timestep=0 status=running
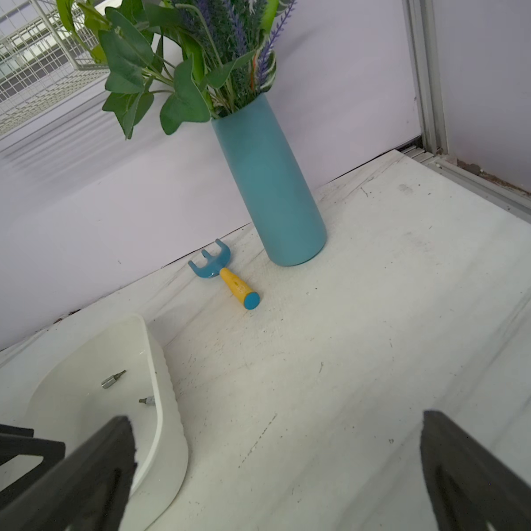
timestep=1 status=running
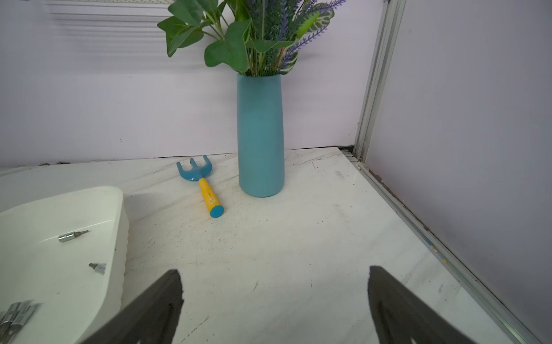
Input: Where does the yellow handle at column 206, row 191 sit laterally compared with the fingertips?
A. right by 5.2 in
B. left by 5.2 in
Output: B.
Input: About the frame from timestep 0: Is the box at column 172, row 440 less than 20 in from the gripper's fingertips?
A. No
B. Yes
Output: B.
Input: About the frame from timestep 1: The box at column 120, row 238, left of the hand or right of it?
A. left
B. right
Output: A.
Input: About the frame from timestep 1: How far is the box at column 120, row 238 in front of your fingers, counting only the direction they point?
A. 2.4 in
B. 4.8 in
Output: B.
